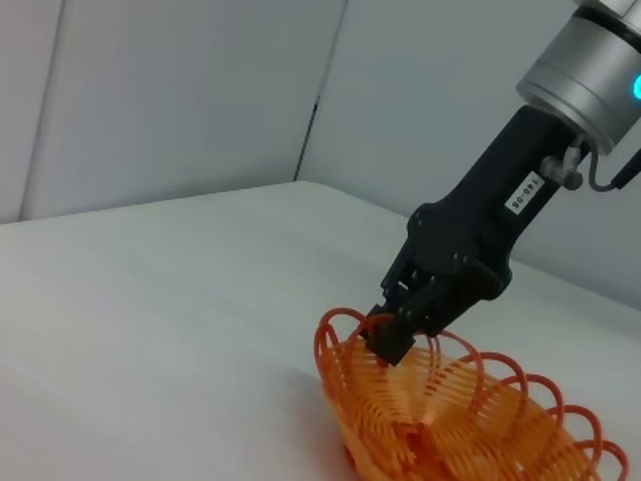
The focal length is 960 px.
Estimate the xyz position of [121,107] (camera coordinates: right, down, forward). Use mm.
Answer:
(-137, -92, 664)

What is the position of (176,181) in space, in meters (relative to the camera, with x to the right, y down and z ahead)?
(-0.114, -0.047, 0.764)

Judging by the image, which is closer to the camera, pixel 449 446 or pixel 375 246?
pixel 449 446

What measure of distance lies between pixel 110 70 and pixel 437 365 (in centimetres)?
30.5

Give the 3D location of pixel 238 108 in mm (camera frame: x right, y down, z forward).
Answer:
(-68, -111, 807)

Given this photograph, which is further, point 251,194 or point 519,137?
point 251,194

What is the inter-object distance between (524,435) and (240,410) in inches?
5.31

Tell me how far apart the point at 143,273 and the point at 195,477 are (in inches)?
8.46

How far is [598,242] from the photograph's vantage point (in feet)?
2.77

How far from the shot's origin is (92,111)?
640mm

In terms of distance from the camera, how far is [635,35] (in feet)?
1.36

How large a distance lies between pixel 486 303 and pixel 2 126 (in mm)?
370

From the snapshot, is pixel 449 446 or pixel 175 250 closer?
pixel 449 446

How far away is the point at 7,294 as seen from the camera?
1.654 ft

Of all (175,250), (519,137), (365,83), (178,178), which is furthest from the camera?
(365,83)

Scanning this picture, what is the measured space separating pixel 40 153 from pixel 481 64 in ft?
1.39

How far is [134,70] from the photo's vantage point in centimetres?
66.1

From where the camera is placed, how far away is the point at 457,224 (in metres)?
0.43

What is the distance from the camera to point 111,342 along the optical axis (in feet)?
1.60

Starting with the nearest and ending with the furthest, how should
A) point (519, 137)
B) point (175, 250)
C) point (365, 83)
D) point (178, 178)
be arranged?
point (519, 137), point (175, 250), point (178, 178), point (365, 83)

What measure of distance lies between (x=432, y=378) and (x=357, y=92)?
490 mm

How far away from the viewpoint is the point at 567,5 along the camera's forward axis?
824mm

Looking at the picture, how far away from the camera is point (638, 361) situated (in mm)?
704
